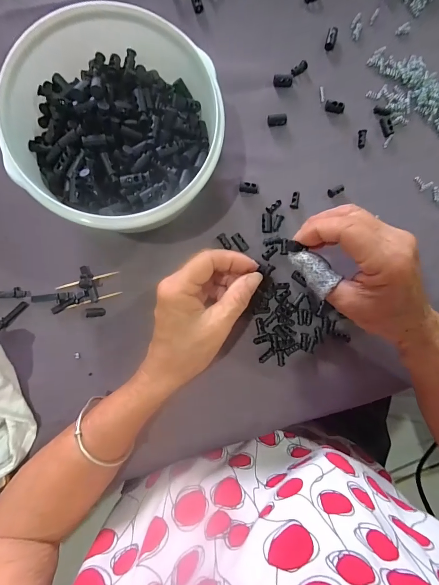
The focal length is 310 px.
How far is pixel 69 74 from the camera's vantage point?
264mm

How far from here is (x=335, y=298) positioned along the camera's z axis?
0.782 feet

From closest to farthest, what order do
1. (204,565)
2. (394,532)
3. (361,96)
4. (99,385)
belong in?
1. (204,565)
2. (394,532)
3. (99,385)
4. (361,96)

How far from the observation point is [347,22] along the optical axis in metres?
0.33

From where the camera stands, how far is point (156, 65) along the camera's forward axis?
275mm

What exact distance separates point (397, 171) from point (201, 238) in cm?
21.7

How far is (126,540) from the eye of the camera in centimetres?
24.7

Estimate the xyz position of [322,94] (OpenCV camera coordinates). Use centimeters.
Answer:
(10.5, -20.1, 32.4)

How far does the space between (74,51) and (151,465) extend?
36.6cm

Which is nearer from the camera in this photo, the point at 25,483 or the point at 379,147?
the point at 25,483

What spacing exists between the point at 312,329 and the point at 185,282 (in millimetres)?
152

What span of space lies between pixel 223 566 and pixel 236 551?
0.042ft

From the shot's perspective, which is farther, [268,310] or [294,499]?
[268,310]

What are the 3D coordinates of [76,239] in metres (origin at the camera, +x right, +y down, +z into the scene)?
(-0.137, -0.050, 0.294)

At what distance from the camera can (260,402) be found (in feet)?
1.00

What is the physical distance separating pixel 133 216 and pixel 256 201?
134 mm

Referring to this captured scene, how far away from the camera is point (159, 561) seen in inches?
7.98

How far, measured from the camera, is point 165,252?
30.9cm

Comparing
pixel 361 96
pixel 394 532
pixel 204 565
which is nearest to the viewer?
pixel 204 565

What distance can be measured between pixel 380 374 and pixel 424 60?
13.00 inches

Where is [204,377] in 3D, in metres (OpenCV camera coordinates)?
(-0.015, 0.085, 0.308)

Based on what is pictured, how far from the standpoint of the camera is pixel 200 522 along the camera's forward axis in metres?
0.23
